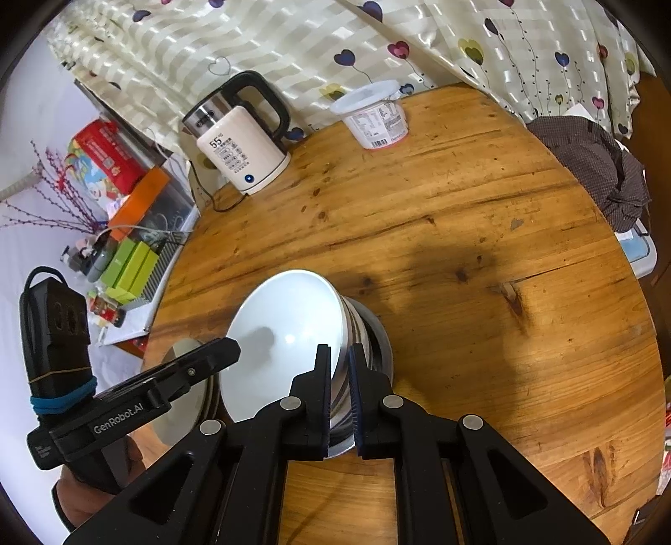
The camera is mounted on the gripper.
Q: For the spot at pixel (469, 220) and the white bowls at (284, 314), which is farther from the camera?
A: spot at pixel (469, 220)
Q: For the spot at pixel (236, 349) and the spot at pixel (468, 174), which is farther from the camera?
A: spot at pixel (468, 174)
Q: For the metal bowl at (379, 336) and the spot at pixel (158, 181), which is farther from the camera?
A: spot at pixel (158, 181)
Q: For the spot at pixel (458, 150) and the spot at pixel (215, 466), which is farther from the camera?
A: spot at pixel (458, 150)
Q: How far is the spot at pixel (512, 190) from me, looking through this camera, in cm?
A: 21.1
